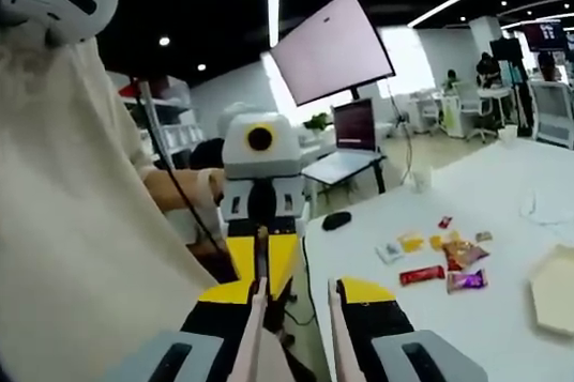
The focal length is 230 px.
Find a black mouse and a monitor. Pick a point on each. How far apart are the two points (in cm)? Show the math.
Black mouse: at (337, 219), depth ≈ 71.2 cm
Monitor: at (334, 54), depth ≈ 79.8 cm
Gap in the image plane ≈ 62.3 cm
Depth gap = 79.8 - 71.2 = 8.6 cm
Straight-line distance = sqrt(gap in the image plane^2 + depth gap^2) = sqrt(62.3^2 + 8.6^2) = 62.9 cm
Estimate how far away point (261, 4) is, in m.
2.660
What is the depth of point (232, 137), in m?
0.206
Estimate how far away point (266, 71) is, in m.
4.375
